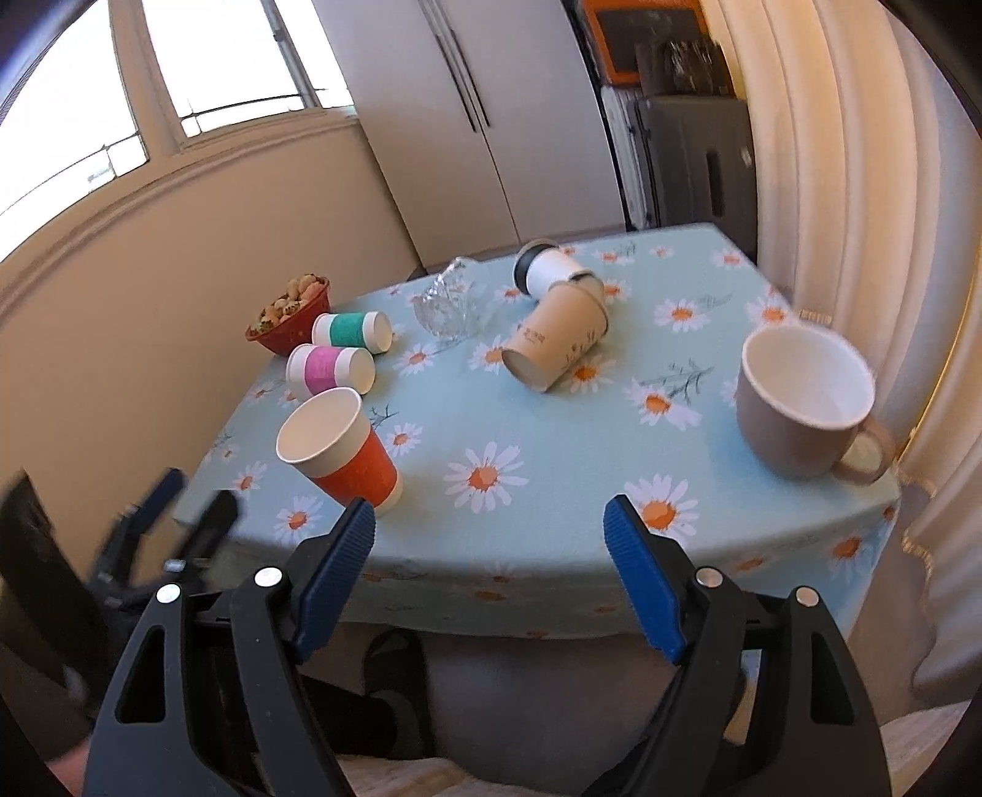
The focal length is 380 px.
Q: In which direction, rightward or leftward from the camera, would a sideways sweep of the orange-banded paper cup located at column 339, row 455 bring it into contact with the tan paper cup located at column 568, row 322?
A: Rightward.
Q: To crop the orange-banded paper cup located at column 339, row 455 out of this picture while leaving the tan paper cup located at column 568, row 322 in, which edge, right or left, should the crop come from?
A: Left.
